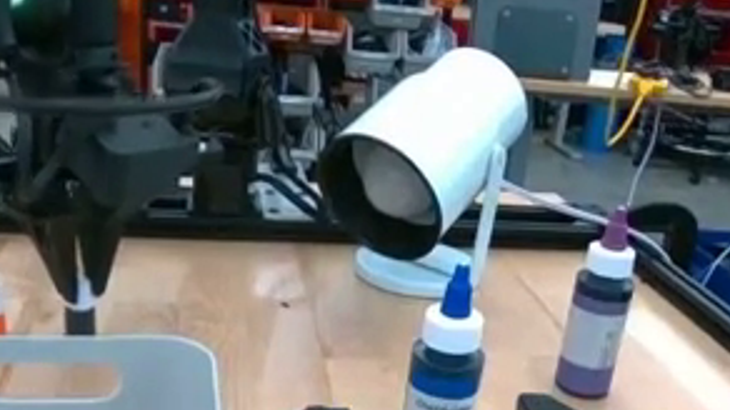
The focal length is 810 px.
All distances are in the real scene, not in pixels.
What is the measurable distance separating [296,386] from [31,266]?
0.238 meters

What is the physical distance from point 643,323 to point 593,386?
0.433 feet

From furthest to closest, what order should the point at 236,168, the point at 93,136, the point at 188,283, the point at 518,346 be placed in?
the point at 236,168 > the point at 188,283 > the point at 518,346 > the point at 93,136

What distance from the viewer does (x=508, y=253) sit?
0.696 m

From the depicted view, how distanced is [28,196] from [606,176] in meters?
3.260

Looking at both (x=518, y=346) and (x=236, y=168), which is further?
(x=236, y=168)

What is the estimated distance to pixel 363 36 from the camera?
2.093 m

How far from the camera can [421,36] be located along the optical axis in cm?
210.4

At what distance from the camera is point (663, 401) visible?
47.8 centimetres

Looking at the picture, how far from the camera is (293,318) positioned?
0.542 metres

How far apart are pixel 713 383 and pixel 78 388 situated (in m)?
0.383

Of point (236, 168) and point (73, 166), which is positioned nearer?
point (73, 166)

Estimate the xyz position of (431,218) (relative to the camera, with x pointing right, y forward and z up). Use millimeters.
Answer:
(46, 572, -11)

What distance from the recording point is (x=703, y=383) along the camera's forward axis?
1.651 ft

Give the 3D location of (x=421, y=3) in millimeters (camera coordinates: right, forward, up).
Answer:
(139, 2076, 495)

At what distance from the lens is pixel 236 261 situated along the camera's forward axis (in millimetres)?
627

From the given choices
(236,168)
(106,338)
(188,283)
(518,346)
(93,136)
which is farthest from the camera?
(236,168)

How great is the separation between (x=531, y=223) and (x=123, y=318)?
37.3cm

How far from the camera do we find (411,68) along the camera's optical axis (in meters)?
2.045

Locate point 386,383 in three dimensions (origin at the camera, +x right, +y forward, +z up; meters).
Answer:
(0.012, 0.473, -0.106)

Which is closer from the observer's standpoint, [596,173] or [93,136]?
[93,136]

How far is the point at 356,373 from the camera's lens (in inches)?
18.89

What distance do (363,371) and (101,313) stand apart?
17.7cm
